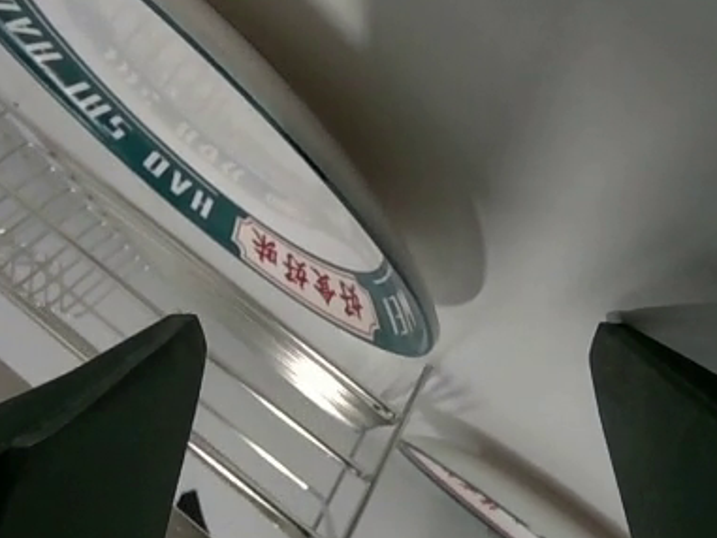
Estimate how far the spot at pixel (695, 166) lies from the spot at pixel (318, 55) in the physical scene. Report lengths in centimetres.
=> 7.5
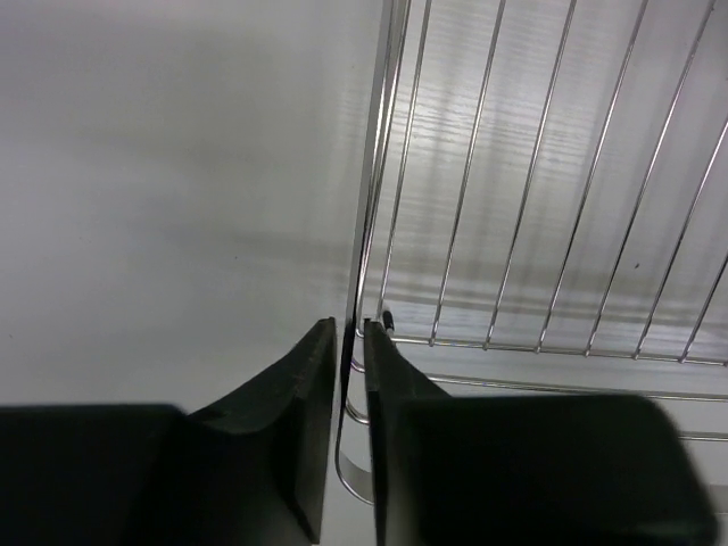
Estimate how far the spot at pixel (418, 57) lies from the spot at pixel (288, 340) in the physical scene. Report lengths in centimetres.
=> 16.1
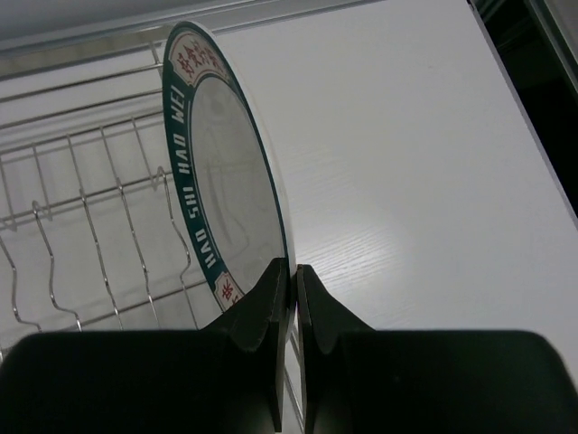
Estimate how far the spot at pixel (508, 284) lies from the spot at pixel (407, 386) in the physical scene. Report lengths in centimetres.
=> 43.0
